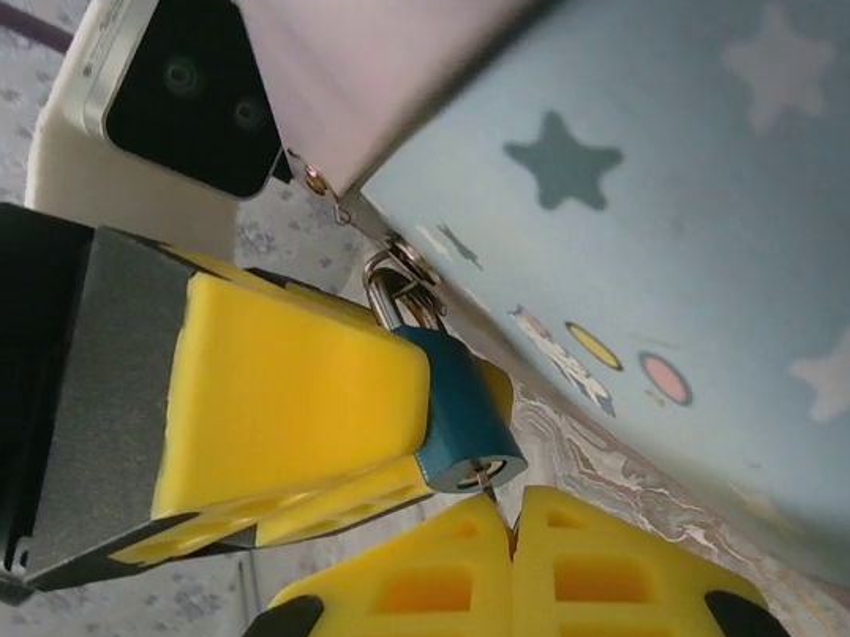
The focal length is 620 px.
Tell me the horizontal and vertical moves to align the end effector with the padlock. Give it in inches.
Left by 0.2 in / up by 0.5 in
How far is the padlock from where the picture was taken?
[A] 3.5 in
[B] 1.9 in
[A]
